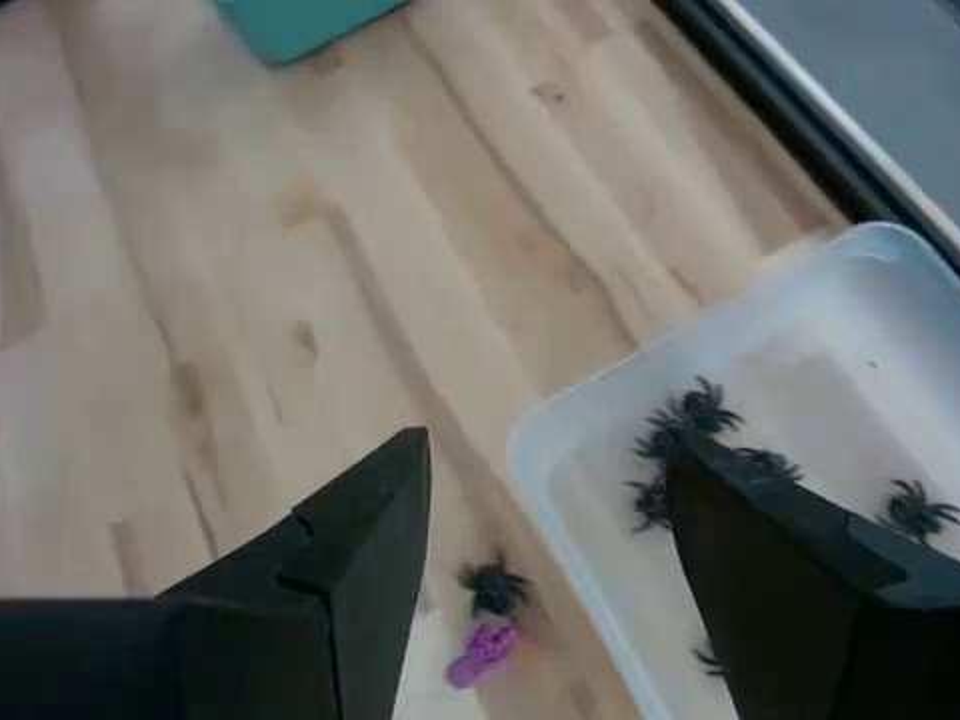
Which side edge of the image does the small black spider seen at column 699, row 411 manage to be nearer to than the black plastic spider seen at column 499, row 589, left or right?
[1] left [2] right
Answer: 2
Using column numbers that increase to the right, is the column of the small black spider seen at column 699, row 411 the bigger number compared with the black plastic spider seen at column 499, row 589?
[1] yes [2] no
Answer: 1
